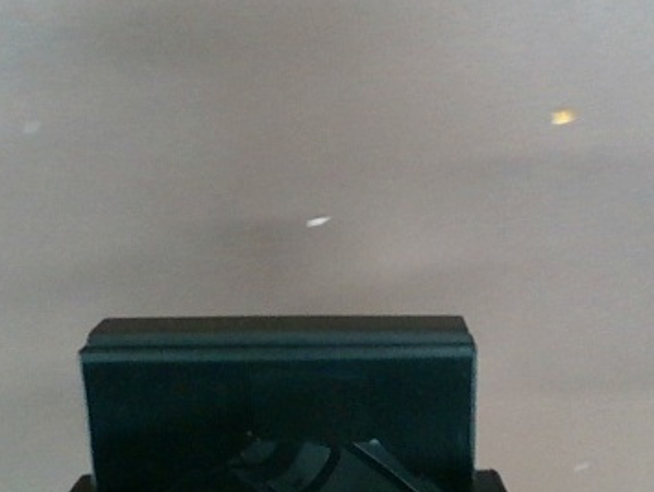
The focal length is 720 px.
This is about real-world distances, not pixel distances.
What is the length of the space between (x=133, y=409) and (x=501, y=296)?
0.147m

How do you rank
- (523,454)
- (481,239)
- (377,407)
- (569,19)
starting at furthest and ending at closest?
(523,454) → (481,239) → (569,19) → (377,407)

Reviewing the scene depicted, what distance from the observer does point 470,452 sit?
5.20 inches

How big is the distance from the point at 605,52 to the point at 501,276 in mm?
78

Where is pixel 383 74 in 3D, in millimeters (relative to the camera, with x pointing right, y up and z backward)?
(17, 52, -217)

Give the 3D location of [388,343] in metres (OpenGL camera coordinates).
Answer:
(0.011, -0.017, -0.128)

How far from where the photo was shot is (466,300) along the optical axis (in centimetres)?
24.5

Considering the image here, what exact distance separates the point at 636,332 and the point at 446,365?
0.474 feet

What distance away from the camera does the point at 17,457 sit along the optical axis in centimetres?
29.1

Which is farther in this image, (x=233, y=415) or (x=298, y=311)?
(x=298, y=311)

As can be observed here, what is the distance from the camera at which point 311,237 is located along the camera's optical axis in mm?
241

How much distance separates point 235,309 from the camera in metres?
0.254

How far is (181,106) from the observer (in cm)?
22.7

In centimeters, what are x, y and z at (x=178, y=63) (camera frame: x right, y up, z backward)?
(-4.6, 5.7, -22.2)

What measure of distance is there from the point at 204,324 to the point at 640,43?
0.153 meters

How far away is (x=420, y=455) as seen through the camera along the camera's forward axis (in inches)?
5.18

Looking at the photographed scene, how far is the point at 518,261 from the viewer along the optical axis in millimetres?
237

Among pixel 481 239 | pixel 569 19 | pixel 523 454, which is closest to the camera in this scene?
pixel 569 19

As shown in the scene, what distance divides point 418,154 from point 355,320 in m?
0.099

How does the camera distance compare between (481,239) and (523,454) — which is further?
(523,454)

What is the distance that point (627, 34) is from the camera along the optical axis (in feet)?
0.675

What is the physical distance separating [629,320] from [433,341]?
142mm

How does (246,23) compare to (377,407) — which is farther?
(246,23)
